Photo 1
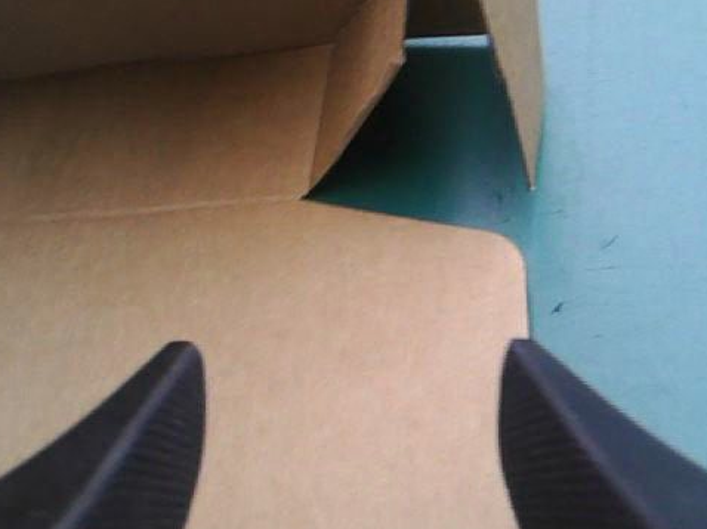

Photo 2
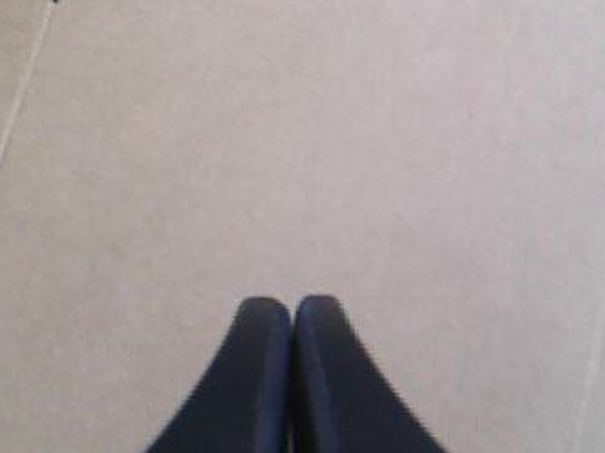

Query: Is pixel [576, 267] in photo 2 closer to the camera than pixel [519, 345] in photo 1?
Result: No.
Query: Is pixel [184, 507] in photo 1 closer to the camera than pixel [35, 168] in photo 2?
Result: Yes.
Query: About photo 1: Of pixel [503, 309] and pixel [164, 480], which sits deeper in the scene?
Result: Pixel [503, 309].
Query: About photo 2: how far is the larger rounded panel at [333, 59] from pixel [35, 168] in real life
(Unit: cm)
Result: 9.9 cm.
